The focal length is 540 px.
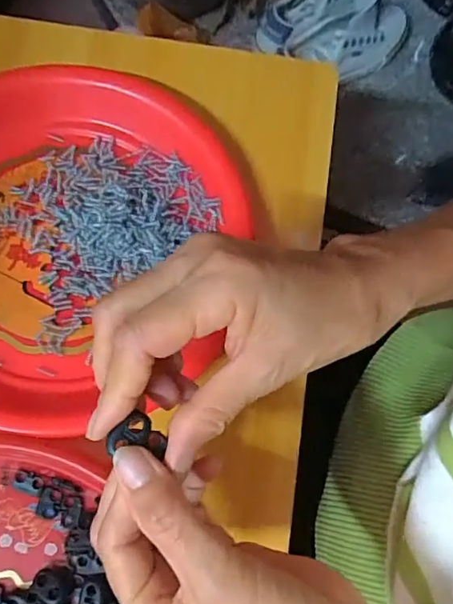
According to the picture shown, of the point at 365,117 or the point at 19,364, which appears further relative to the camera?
the point at 365,117

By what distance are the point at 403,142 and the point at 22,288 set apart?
736mm

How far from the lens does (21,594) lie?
27.2 centimetres

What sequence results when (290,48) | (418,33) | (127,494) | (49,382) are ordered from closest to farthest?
(127,494) → (49,382) → (290,48) → (418,33)

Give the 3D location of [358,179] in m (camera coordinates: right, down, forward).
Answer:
(0.199, -0.185, 0.909)

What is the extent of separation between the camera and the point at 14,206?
1.120 ft

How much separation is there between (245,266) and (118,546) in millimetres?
120

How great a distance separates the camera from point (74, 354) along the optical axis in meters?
0.320

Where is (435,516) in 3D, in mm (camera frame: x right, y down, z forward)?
(104, 110, 281)

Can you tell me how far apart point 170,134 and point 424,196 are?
24.55 inches

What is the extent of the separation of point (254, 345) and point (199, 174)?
0.172 meters

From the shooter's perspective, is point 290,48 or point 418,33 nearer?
point 290,48

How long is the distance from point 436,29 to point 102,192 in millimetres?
800

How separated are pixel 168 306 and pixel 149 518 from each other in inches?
3.12

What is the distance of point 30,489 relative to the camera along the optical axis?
11.43 inches

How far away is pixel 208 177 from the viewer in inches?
13.88

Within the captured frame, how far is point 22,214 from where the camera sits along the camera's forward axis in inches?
13.38

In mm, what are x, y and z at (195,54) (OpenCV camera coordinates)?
(-24, -170, 402)

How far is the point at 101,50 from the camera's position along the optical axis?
396 mm

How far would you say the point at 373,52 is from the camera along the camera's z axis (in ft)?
2.957

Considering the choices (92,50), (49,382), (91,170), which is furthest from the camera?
(92,50)

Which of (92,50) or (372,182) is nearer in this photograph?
(92,50)

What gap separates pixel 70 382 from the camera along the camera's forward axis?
12.32 inches
